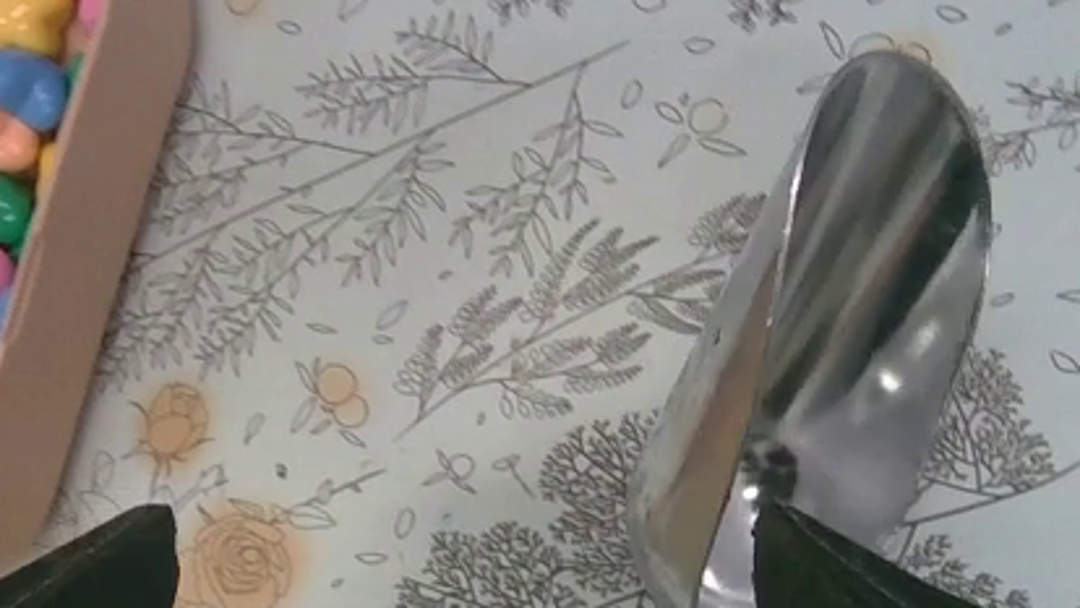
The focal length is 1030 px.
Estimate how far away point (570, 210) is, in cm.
23.6
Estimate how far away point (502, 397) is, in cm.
24.2
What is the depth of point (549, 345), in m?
0.24
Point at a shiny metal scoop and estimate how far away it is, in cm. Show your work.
Location: (815, 382)
Edge pixels: (658, 423), (900, 521)
Span in the image = √((900 − 658)² + (521 − 423)²) = 261 px
Physical span ≈ 5.0 cm
Depth = focal length × physical span / span in the image = 1030 × 5.0 / 261 = 19.7 cm
